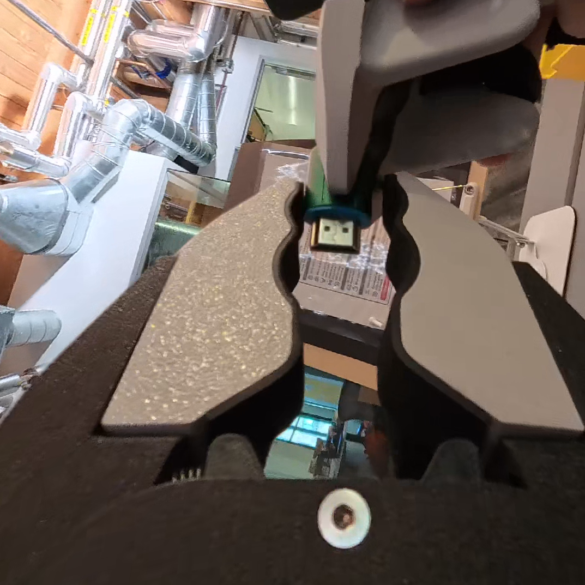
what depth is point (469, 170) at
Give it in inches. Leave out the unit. 20.1
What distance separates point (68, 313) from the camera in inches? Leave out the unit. 124.7
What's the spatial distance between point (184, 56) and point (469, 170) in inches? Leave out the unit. 131.8
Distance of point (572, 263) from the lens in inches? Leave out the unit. 19.3
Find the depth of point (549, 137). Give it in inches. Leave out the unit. 24.2
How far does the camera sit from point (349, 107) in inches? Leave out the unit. 4.3
